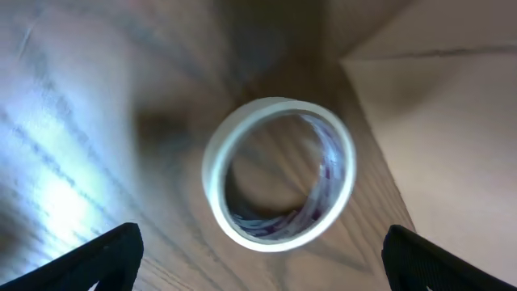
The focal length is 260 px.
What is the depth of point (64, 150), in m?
0.127
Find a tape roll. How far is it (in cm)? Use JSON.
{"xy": [277, 234], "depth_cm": 16.5}
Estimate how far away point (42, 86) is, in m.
0.117
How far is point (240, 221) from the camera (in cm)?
16.7
